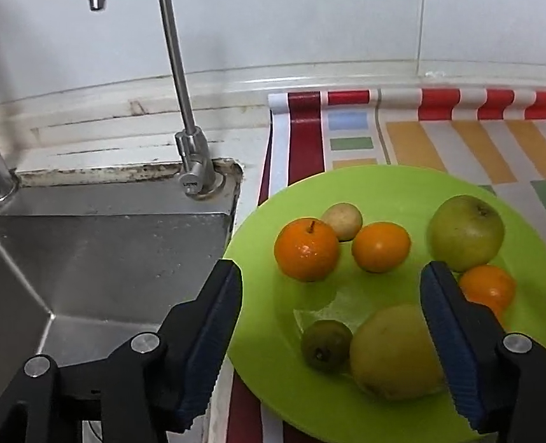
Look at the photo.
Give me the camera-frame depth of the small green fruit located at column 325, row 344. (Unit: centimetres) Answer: about 19.0 cm
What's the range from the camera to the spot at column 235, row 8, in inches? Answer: about 13.1 in
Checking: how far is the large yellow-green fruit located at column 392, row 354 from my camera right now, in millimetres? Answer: about 166 mm
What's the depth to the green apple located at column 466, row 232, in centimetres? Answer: about 21.2 cm
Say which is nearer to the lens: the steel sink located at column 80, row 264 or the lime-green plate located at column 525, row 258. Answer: the lime-green plate
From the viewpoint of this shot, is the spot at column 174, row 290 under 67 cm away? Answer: yep
